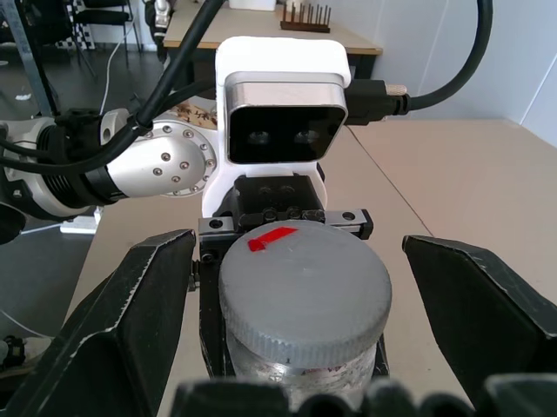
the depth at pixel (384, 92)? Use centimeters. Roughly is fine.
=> 14 cm.
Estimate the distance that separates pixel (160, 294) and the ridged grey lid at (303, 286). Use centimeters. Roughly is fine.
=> 3 cm.
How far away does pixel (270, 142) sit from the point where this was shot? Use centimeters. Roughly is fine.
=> 13 cm.
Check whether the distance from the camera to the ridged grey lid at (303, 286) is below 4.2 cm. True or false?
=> False.
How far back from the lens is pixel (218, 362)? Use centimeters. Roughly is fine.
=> 10 cm.
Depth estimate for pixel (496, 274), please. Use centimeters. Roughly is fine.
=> 7 cm.
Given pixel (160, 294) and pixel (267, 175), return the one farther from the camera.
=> Pixel (267, 175).
